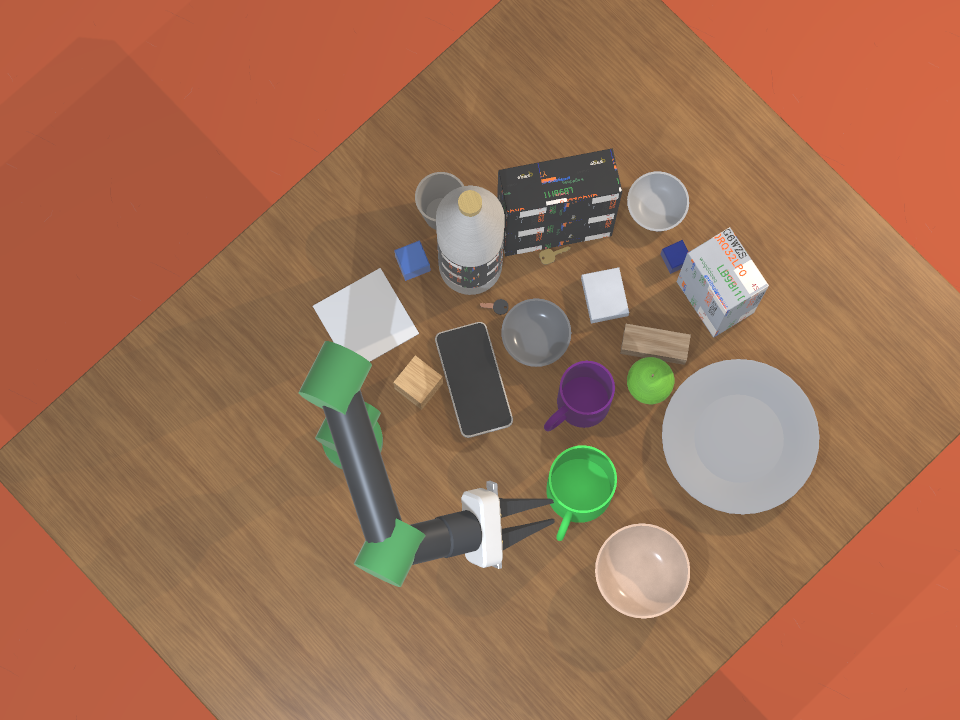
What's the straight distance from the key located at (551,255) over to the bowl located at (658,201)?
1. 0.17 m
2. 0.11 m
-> 1.
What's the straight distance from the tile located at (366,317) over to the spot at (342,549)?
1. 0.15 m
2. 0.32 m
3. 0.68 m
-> 2.
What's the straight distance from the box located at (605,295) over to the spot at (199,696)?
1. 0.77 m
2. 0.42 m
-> 1.
